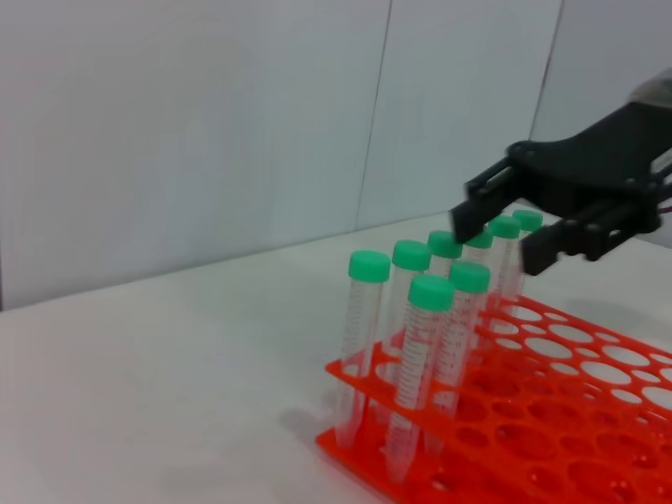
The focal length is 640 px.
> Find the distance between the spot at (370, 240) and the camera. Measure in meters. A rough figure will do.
0.73 m
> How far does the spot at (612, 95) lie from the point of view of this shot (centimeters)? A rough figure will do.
91 cm
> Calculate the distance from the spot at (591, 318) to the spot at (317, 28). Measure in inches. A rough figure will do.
15 in
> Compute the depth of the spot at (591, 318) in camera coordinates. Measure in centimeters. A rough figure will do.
60 cm
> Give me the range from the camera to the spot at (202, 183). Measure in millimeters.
570 mm
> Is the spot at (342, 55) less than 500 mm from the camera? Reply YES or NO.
NO
